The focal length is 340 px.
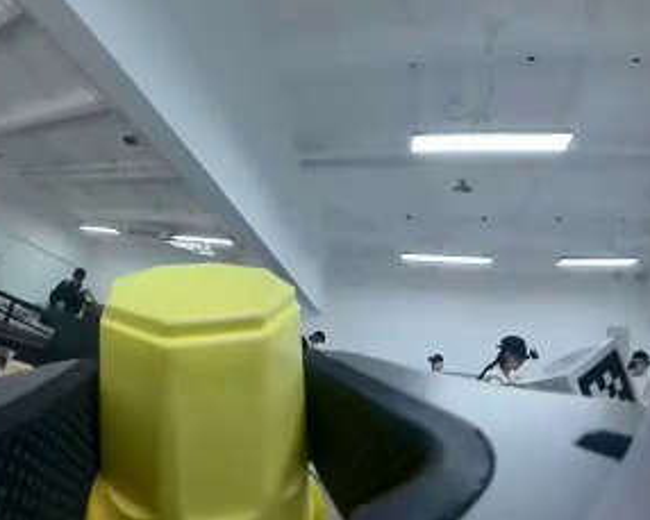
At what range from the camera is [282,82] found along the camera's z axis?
311.8 cm

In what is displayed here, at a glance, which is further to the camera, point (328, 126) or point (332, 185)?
point (332, 185)

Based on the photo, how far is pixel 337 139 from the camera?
3.96 metres

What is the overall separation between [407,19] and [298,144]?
6.358 feet

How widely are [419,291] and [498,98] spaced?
387.0 cm

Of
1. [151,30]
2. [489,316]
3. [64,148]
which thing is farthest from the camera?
[489,316]

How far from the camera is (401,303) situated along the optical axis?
650.1 centimetres

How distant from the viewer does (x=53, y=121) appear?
353.2cm

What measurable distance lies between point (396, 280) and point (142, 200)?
487.2 centimetres

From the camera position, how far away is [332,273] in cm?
666.6

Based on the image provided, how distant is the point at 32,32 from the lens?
2.22 m

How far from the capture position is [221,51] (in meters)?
2.01

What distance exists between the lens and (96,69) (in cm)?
112.1

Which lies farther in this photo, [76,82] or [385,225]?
[385,225]

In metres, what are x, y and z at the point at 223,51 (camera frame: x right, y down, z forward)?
(-0.628, -1.463, 2.043)

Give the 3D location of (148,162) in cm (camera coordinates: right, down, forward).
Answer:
(-256.2, -141.8, 446.8)

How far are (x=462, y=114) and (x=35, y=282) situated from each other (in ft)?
23.81

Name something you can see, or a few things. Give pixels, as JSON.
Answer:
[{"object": "yellow cup", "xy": [201, 443]}]
